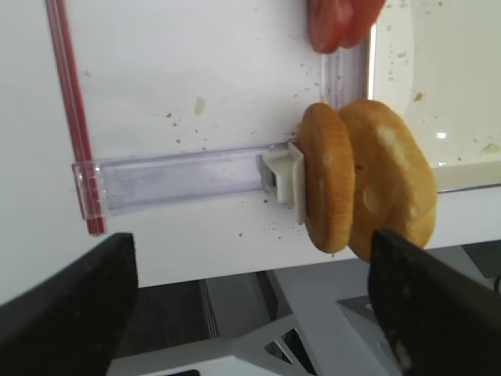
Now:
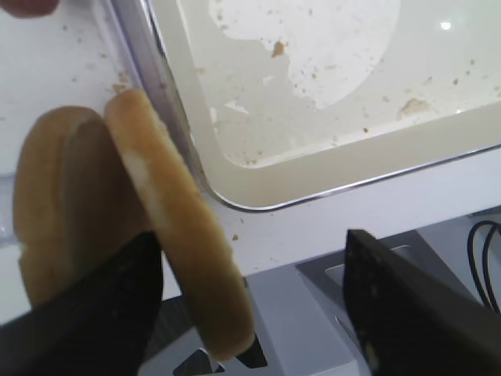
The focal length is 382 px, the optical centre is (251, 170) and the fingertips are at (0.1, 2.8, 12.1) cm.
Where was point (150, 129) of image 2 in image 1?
[395, 116]
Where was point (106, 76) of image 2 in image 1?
[313, 96]
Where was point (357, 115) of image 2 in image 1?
[456, 147]
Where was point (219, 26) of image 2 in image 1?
[388, 78]
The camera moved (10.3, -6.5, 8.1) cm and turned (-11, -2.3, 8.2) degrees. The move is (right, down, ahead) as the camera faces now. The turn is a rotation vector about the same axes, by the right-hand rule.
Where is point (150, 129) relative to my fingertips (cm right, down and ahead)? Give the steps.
Same point in image 1: (395, 116)
Lens distortion: small
Without the rotation = (395, 116) rotated by (11, 2.3, -8.2) degrees = (406, 14)
Shift in x = 406 - 150 = 256 px
Pixels from centre = 406 - 251 = 155 px
Depth = (focal length · move right - pixels from centre · move ahead) / shift = (382 · 10.3 - 155 · 8.1) / 256 = (3934.6 - 1255.5) / 256 = 2679.1 / 256 = 10.5 cm
Right of the camera = (x - centre x) · depth / focal length = (150 - 251) · 10.5 / 382 = -2.8 cm
Down from the camera = (y - centre y) · depth / focal length = (129 - 170) · 10.5 / 382 = -1.1 cm
From the fingertips = (right, down, depth) - fingertips = (-2.8, -1.1, 10.5) - (0.1, 2.8, 12.1) = (-2.9, -3.9, -1.6) cm
Between the fingers? no
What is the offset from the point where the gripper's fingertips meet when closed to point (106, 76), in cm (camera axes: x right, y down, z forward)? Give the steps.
Same point in image 1: (313, 96)
Lens distortion: small
Without the rotation = (313, 96) rotated by (11, 2.3, -8.2) degrees = (316, 5)
Shift in x = 316 - 106 = 210 px
Pixels from centre = 316 - 251 = 65 px
Depth = (focal length · move right - pixels from centre · move ahead) / shift = (382 · 10.3 - 65 · 8.1) / 210 = (3934.6 - 526.5) / 210 = 3408.1 / 210 = 16.2 cm
Right of the camera = (x - centre x) · depth / focal length = (106 - 251) · 16.2 / 382 = -6.1 cm
Down from the camera = (y - centre y) · depth / focal length = (76 - 170) · 16.2 / 382 = -4.0 cm
From the fingertips = (right, down, depth) - fingertips = (-6.1, -4.0, 16.2) - (0.1, 2.8, 12.1) = (-6.2, -6.8, 4.1) cm
Between the fingers? no
